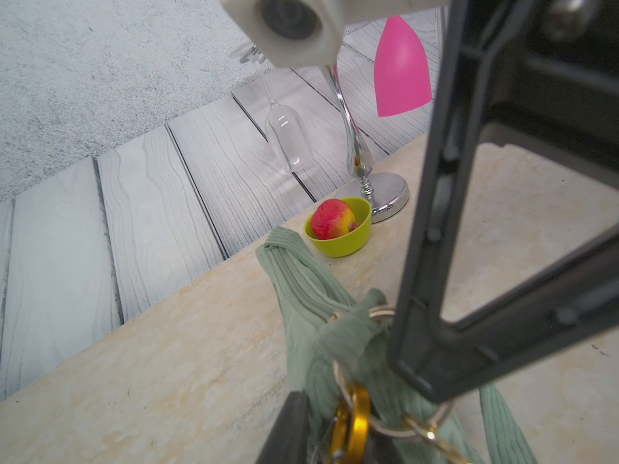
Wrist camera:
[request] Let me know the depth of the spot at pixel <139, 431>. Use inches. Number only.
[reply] 11.6
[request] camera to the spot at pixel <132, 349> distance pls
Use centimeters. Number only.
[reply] 40.7
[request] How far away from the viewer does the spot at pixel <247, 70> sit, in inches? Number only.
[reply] 20.9
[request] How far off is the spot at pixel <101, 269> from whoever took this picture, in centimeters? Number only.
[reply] 46.6
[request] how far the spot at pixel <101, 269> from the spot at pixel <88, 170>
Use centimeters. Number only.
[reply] 15.6
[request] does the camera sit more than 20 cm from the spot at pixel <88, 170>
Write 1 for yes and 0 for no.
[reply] 1
